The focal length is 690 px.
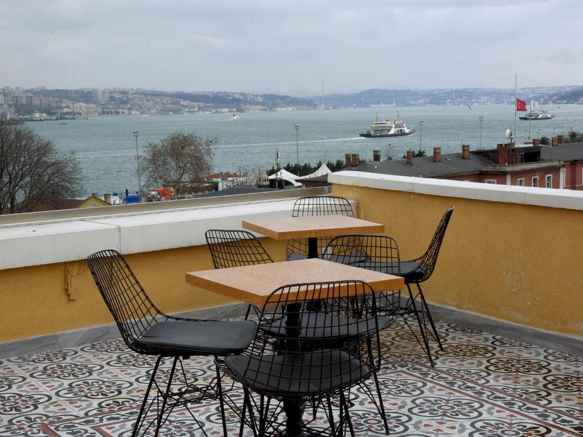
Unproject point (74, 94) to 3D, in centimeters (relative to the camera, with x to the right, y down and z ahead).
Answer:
(-185, -106, 589)

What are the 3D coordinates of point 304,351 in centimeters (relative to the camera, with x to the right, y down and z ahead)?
(6, 60, 311)

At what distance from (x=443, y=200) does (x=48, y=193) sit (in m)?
3.33

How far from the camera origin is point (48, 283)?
17.2 ft

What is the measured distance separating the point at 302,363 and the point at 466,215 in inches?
131

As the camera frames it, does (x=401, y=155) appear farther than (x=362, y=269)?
Yes

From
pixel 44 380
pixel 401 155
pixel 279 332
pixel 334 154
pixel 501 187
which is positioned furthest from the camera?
pixel 401 155

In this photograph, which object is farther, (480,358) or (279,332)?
(480,358)

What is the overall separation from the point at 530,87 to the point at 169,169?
9.21 meters

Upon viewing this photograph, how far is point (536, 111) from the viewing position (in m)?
20.4

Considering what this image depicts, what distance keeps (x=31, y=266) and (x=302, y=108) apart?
167 inches

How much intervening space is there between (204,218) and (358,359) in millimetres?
3174

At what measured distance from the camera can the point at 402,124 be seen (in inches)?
458

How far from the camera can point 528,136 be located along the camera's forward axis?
26500mm

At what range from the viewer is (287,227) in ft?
15.8

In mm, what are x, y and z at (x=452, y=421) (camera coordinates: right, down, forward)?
(857, 1082, 3670)

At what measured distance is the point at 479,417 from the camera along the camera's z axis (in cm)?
372

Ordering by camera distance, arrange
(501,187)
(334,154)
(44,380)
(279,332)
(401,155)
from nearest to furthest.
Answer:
1. (279,332)
2. (44,380)
3. (501,187)
4. (334,154)
5. (401,155)

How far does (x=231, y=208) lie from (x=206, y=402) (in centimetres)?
272

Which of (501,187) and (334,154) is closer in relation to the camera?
(501,187)

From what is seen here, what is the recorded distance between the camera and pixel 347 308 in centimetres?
281

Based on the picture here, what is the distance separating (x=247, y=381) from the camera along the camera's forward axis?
106 inches

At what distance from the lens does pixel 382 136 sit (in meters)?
10.5
